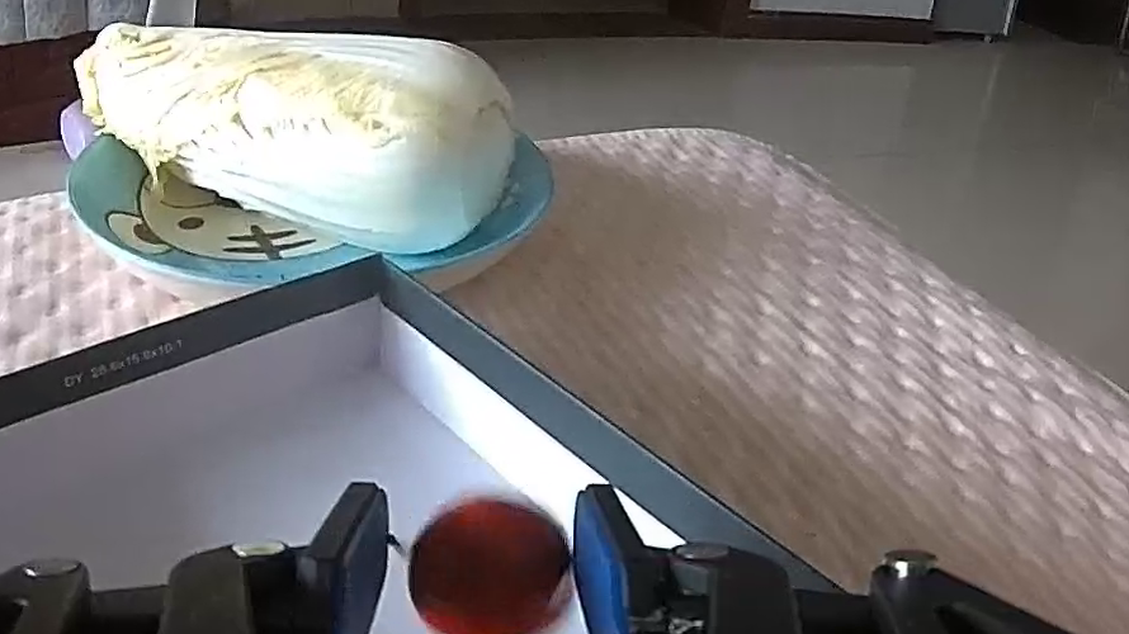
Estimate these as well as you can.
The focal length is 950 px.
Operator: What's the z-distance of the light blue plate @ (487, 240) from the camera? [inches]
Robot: Approx. 14.7 in.
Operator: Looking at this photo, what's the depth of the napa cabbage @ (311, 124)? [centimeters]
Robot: Approx. 35.1 cm.
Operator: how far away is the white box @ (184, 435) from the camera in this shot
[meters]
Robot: Approx. 0.273 m.
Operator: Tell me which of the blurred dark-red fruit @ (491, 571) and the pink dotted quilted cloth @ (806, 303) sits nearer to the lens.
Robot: The blurred dark-red fruit.
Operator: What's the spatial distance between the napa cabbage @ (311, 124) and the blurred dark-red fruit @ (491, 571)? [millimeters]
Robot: Approx. 244 mm.
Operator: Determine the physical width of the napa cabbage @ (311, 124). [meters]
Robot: Approx. 0.081 m.
